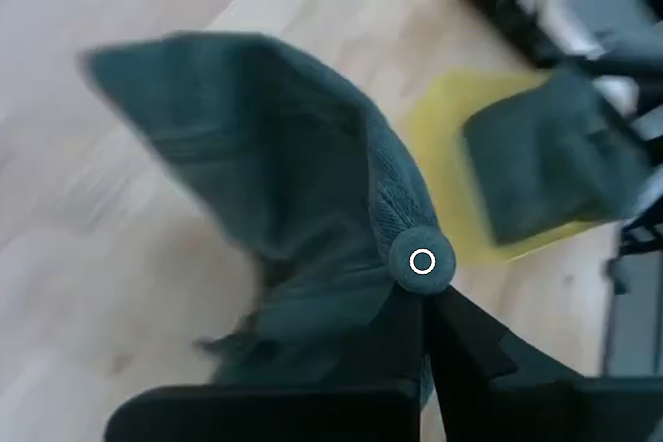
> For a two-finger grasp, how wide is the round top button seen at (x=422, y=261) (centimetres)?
1.6 centimeters
